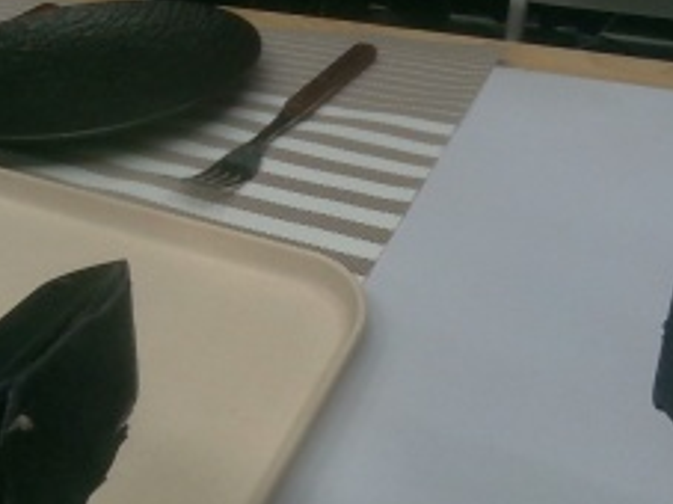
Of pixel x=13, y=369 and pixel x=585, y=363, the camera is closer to pixel x=13, y=369.
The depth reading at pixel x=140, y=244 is 28.0 centimeters.
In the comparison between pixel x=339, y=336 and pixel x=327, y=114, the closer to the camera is pixel x=339, y=336.
